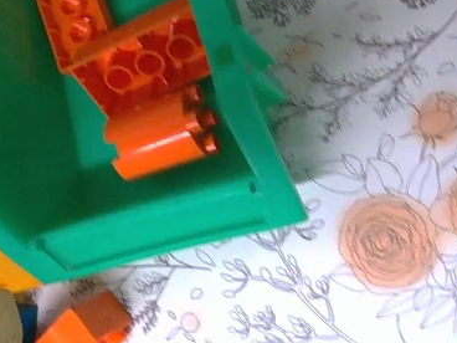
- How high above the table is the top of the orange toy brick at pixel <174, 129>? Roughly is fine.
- 4 cm
